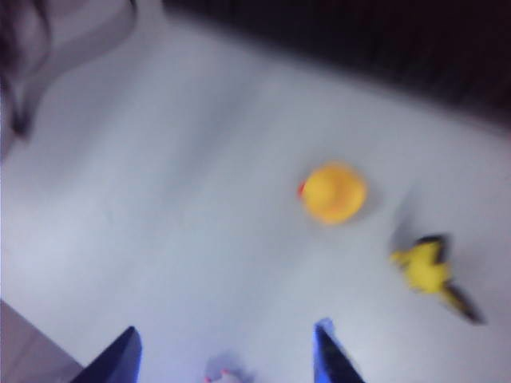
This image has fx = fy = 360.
- Grasp planning: width of the yellow duck seen at x=334, y=192 in meters? Roughly is fine. Digits only.
= 0.05
